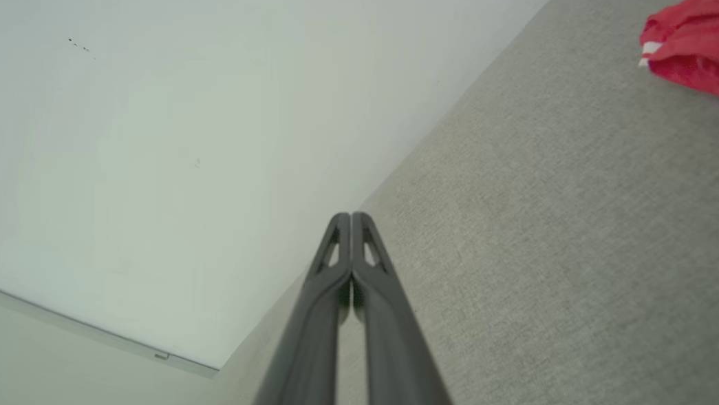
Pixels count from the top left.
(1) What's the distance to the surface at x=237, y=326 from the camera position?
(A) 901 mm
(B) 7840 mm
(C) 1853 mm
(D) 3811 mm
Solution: A
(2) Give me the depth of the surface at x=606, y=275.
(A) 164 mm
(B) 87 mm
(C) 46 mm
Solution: A
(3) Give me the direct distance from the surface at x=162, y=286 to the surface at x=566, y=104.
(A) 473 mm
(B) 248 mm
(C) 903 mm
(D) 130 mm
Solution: C
